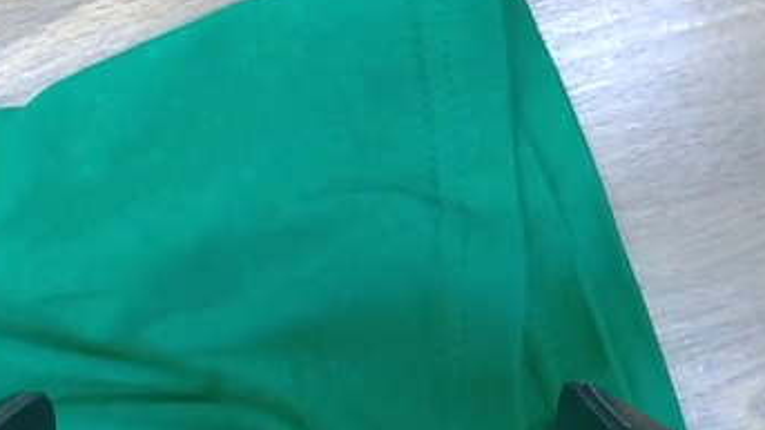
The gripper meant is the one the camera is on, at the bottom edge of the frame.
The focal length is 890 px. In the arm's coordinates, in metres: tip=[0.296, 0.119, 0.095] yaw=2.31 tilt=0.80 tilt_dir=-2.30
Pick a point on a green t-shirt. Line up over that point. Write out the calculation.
Green t-shirt: pixel (295, 250)
Where the gripper would land: (340, 353)
Error right in the image ≈ -0.010 m
Error up in the image ≈ 0.026 m
Image right, in the arm's axes = (cos(yaw), sin(yaw)) = (cos(2.31), sin(2.31)) = (-0.674, 0.739)
Image up, in the arm's axes = (-sin(yaw), cos(yaw)) = (-0.739, -0.674)
Move = error right · image right + error up · image up = -0.010 · (-0.674, 0.739) + 0.026 · (-0.739, -0.674) = (-0.012, -0.025) m
Target = tip + move = (0.296, 0.119) + (-0.012, -0.025) = (0.284, 0.094) m
Distance to move = √((-0.012)² + (-0.025)²) = 0.028 m
Lined up before moving (within 0.02 m)? 0.028 ≥ 0.02, so no
